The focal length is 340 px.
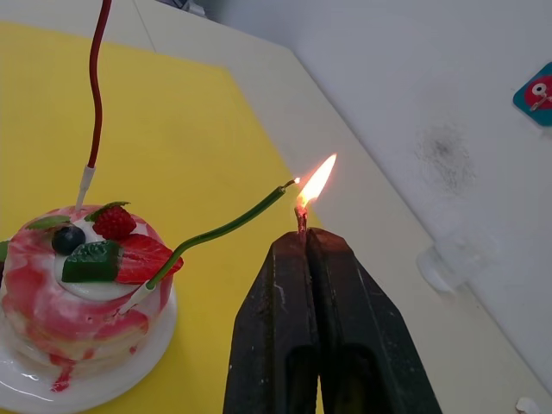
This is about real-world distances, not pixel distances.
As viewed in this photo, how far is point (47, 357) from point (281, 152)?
0.386m

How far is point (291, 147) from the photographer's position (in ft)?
1.737

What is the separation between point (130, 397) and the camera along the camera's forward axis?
0.207 metres

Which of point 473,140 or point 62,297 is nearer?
point 62,297

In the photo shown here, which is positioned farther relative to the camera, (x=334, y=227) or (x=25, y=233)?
(x=334, y=227)

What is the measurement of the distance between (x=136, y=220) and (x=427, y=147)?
54.9 cm

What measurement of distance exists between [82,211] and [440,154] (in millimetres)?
571

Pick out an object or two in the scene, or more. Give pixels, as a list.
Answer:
- burning match (301, 218)

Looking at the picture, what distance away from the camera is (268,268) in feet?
0.256

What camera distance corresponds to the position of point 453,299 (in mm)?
510

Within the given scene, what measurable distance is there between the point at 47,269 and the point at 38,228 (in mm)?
22

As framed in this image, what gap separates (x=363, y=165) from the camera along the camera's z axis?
635 millimetres

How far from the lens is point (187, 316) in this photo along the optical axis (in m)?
0.256

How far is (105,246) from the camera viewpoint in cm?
16.2

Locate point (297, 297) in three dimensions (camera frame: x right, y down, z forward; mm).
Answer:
(4, 18, 66)

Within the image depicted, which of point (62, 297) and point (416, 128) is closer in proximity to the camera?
point (62, 297)

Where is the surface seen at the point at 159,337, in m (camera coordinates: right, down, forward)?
(-0.077, 0.087, 0.222)

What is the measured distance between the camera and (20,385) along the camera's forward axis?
177 mm
